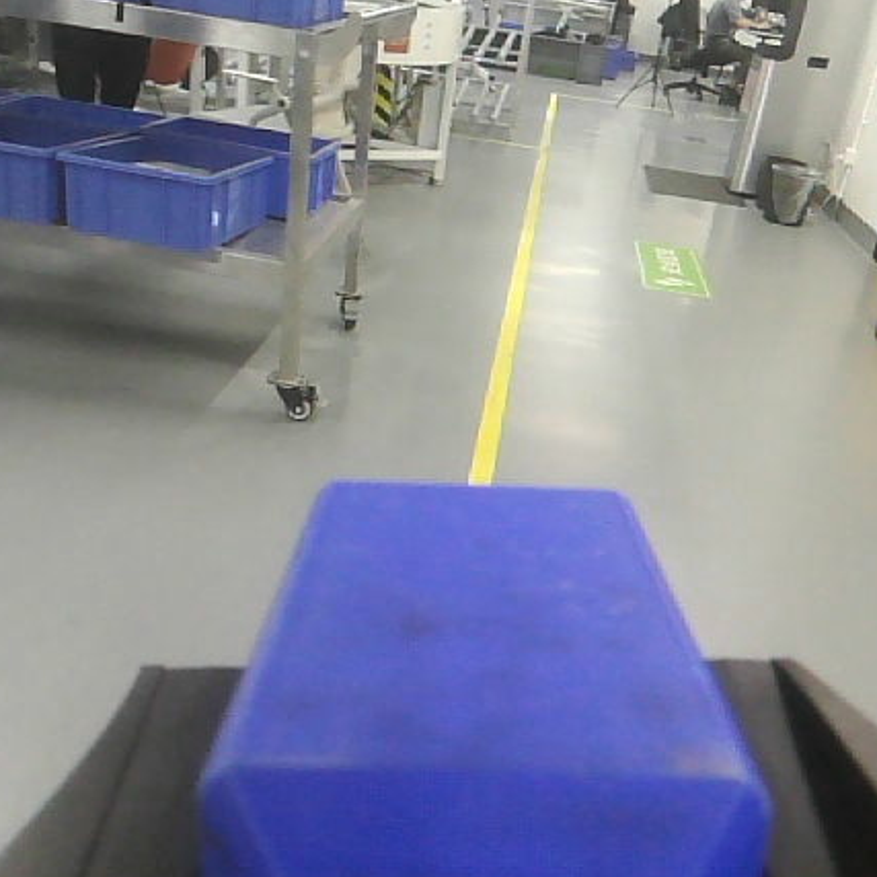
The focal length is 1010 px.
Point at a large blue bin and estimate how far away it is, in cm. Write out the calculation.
Location: (479, 771)
Edges: (220, 733), (738, 733)
Size in pixels = 738 - 220 = 518 px
Actual size ~ 4.0 cm
Distance = focal length * actual size / size in pixels = 1010 * 4.0 / 518 = 7.8 cm
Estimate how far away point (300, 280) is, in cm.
229.2
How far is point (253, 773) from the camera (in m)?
0.073
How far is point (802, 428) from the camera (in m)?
2.734
